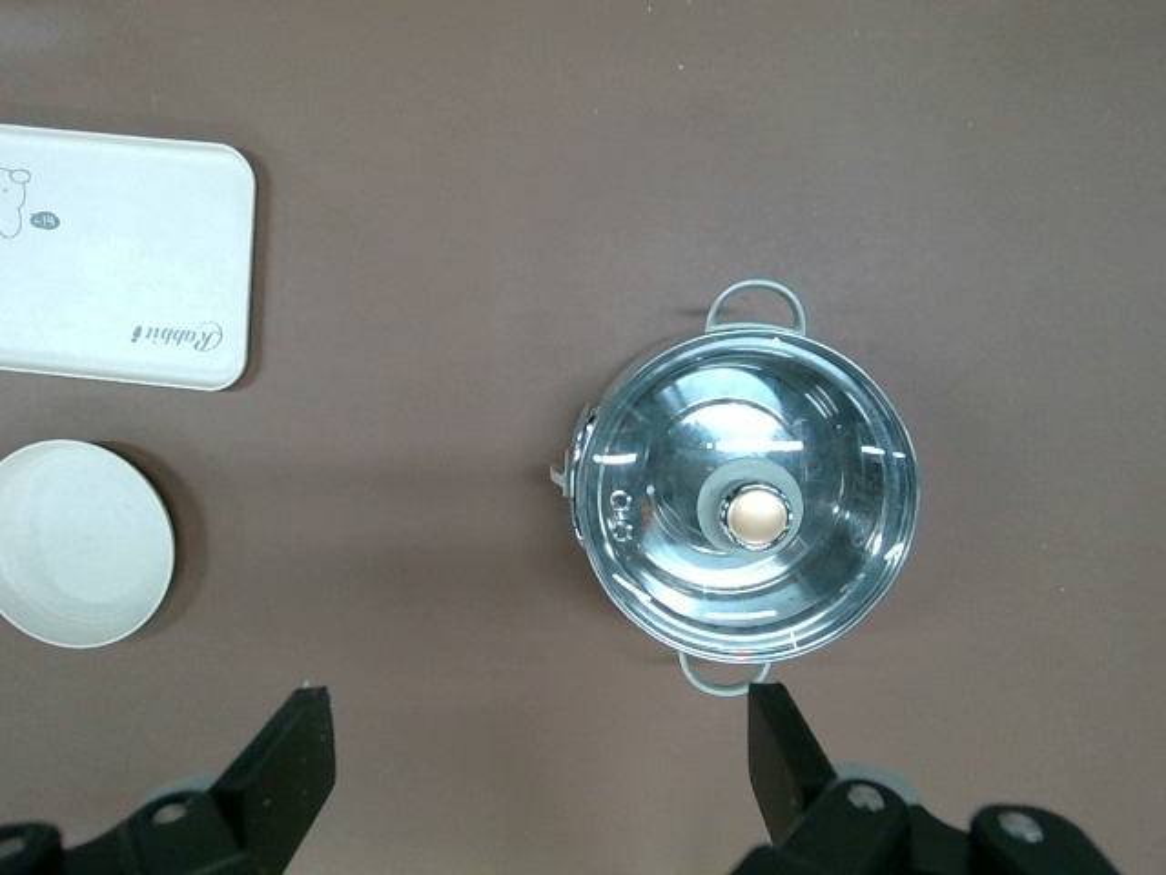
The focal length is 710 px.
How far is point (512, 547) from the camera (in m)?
0.651
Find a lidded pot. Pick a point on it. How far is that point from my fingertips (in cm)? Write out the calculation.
Where the fingertips would meet: at (541, 697), depth ≈ 16.4 cm
Lidded pot: at (751, 489), depth ≈ 45.6 cm
Ahead = object depth - fingertip depth = 45.6 - 16.4 = 29.2 cm
Right of the fingertips ≈ 11.7 cm
Down from the fingertips ≈ -2.8 cm
Distance = √(ahead² + right² + down²) = √(29.2² + 11.7² + (-2.8)²) = 31.6 cm
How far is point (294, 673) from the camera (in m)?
0.678
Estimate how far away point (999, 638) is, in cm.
62.9
